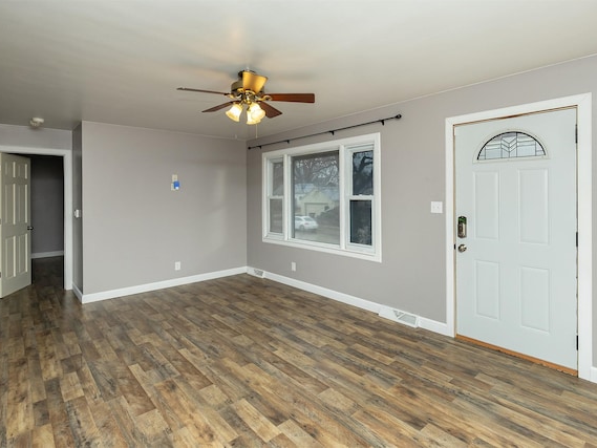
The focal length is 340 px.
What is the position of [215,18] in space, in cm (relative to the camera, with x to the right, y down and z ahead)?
(-49, -121, 202)

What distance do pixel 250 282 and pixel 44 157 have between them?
5.92 m

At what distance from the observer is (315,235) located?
5184 mm

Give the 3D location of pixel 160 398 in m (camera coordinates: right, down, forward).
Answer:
(-0.98, 1.23, 2.43)

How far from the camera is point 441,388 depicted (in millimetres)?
2507

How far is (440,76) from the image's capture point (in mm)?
2958

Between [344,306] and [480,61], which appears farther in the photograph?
[344,306]

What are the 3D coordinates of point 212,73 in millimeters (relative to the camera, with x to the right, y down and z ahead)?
(-719, -1257, 2871)

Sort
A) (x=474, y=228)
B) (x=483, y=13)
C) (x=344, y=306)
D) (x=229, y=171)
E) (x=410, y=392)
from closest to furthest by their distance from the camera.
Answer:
1. (x=483, y=13)
2. (x=410, y=392)
3. (x=474, y=228)
4. (x=344, y=306)
5. (x=229, y=171)

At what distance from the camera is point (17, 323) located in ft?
12.7

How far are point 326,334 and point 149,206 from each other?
3.33 meters

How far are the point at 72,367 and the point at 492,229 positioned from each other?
3.87 m

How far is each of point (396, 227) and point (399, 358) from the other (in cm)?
149

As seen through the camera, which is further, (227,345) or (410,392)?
(227,345)

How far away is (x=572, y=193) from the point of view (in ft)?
8.73

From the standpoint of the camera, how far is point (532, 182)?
9.38 feet

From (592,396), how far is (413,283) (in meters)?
1.67

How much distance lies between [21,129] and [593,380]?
274 inches

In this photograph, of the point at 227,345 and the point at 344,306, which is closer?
the point at 227,345

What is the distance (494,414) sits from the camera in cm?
221

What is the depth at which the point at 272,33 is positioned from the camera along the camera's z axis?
218 cm

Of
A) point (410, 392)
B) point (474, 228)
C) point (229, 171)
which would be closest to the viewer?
point (410, 392)

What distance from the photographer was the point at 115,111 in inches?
161
